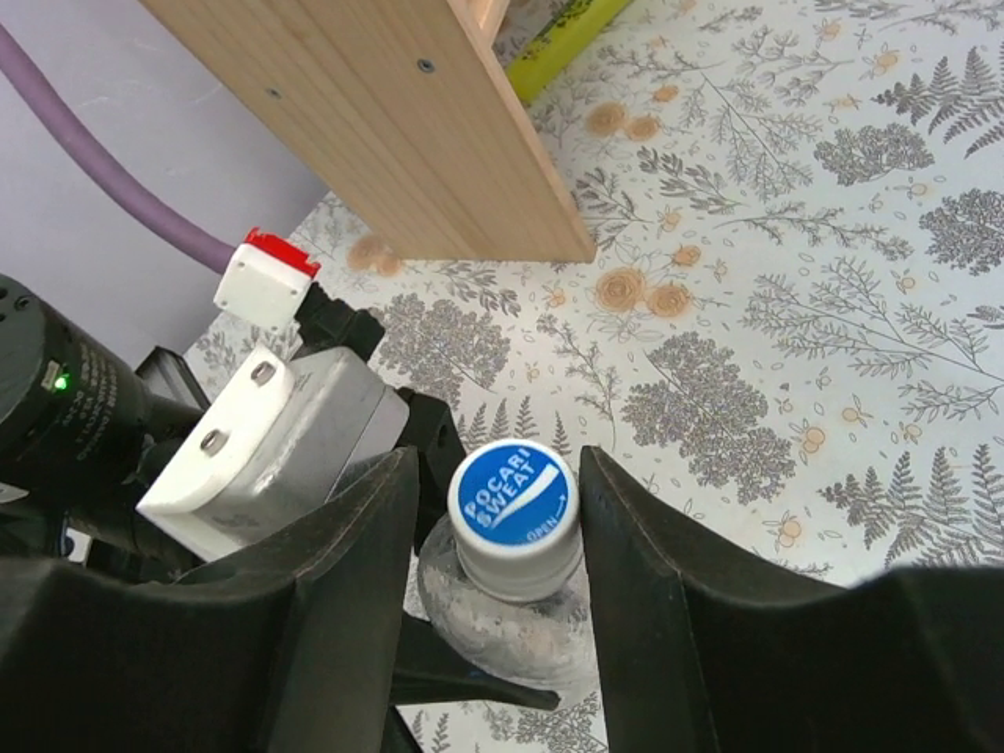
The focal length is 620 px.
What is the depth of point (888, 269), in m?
0.399
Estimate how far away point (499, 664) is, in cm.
19.4
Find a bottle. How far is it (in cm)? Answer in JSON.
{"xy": [504, 587], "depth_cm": 14.5}
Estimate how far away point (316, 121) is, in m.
0.425
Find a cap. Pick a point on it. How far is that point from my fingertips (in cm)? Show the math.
Where the fingertips would meet: pixel (496, 462), depth ~ 14.9 cm
Cap: pixel (513, 493), depth ~ 13.8 cm
Forward = object depth - fingertip depth = 13.8 - 14.9 = -1.1 cm
Right of the fingertips ~ 0.4 cm
Down from the fingertips ~ 0.6 cm
Straight-line distance = sqrt(forward**2 + right**2 + down**2) = sqrt((-1.1)**2 + 0.4**2 + 0.6**2) = 1.3 cm
